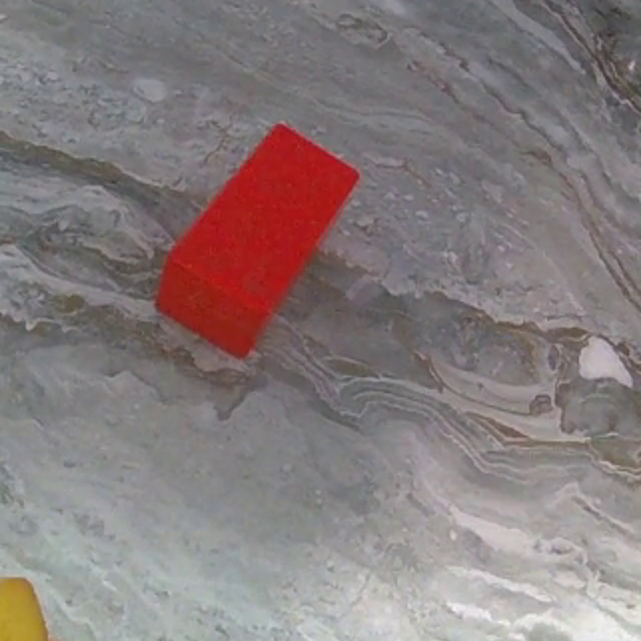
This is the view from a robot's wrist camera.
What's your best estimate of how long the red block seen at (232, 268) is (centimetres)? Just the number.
6.4
